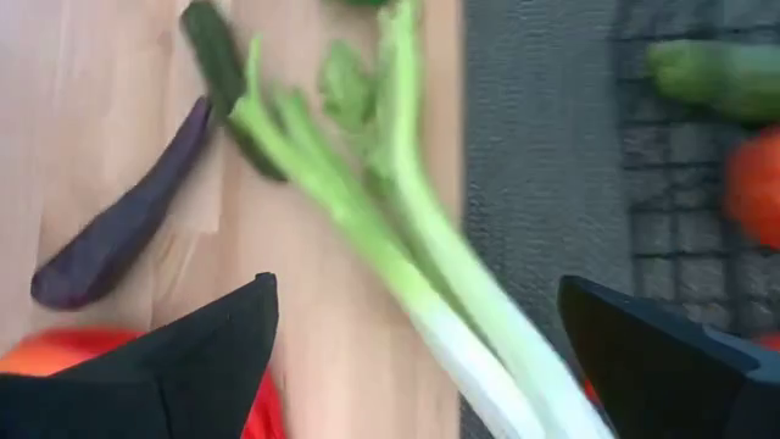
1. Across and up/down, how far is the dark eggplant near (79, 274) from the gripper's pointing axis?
Shift 0.204 metres to the left and 0.061 metres down.
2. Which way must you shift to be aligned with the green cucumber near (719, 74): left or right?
Confirmed: right.
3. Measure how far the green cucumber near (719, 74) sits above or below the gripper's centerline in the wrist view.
Go 0.056 metres up.
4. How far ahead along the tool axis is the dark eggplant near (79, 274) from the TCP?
The dark eggplant near (79, 274): 0.122 metres.
